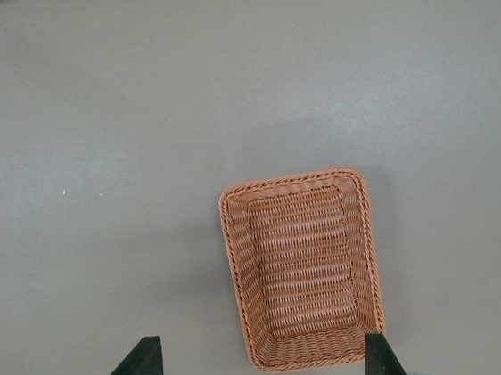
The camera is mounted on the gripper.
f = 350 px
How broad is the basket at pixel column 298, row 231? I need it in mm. around 244 millimetres
